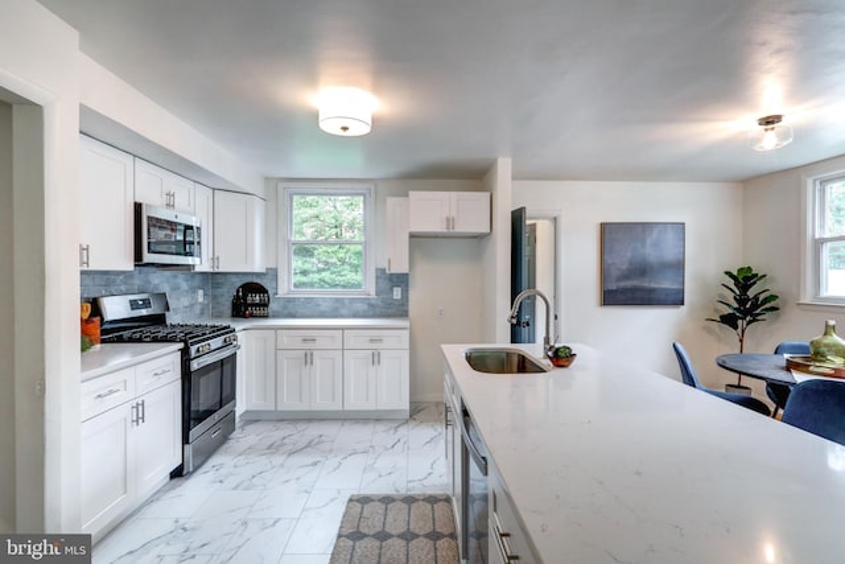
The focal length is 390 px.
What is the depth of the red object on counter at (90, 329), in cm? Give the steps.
Edge pixels: (92, 317), (92, 345)
Actual size ~ 17.6 cm
Size in the image = 345 - 317 = 28 px
Distance = focal length * actual size / size in the image = 390 * 17.6 / 28 = 245.1 cm
